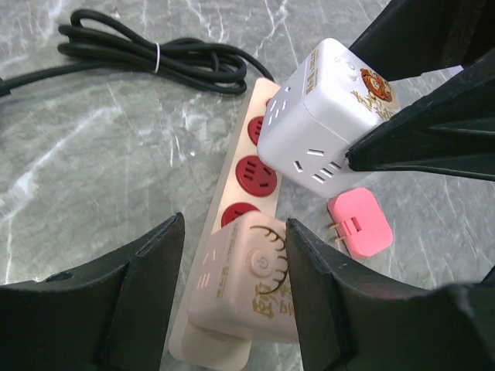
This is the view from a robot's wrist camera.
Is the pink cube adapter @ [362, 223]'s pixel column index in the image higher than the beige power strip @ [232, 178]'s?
yes
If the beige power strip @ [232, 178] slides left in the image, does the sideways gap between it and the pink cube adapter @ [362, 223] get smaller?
no
